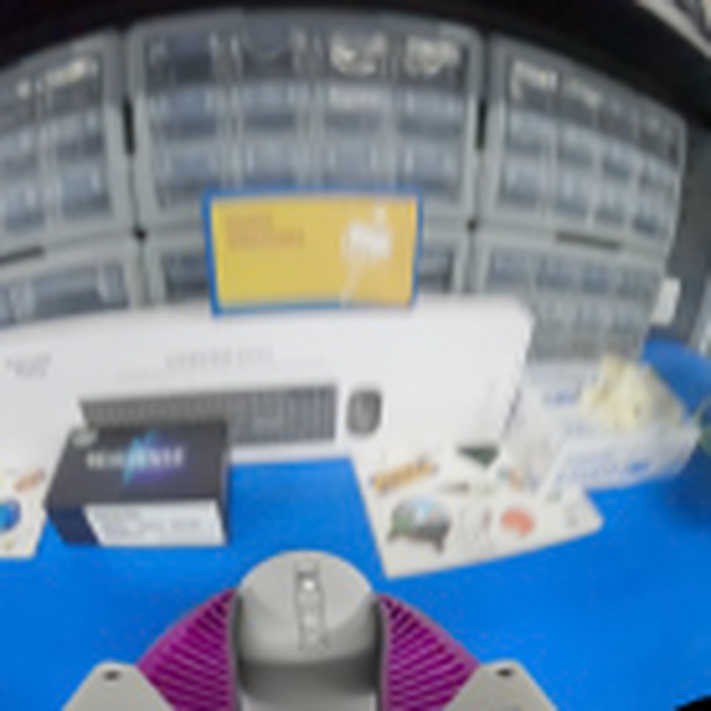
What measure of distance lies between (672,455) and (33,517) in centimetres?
63.0

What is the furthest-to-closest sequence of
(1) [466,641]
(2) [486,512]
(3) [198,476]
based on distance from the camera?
1. (2) [486,512]
2. (3) [198,476]
3. (1) [466,641]

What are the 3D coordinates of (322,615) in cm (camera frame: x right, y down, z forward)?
(-0.8, 7.6, 11.7)

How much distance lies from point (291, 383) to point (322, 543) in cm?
12.7

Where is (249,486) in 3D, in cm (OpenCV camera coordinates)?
(-8.9, 11.0, 36.4)

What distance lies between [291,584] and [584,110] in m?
0.452

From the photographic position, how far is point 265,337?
0.331 meters

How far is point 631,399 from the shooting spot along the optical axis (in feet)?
1.198

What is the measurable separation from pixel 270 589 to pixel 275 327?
0.226m

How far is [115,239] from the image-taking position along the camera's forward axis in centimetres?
33.2

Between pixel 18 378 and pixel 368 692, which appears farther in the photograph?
pixel 18 378

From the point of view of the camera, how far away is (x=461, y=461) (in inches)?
15.94

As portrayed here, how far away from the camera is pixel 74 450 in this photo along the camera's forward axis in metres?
0.309

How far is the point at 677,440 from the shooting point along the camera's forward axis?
0.371m

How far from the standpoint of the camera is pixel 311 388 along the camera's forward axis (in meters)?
0.360

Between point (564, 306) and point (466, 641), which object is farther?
point (564, 306)

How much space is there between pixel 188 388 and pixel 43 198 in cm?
21.5

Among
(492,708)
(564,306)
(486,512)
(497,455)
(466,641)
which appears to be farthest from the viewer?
(564,306)

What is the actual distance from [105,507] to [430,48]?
1.412 ft

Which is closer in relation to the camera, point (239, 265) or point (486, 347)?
point (239, 265)

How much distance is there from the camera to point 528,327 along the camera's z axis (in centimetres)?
36.9

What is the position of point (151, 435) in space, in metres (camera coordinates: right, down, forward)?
(-0.164, 0.062, 0.334)

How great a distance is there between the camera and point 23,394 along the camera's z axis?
1.017 ft
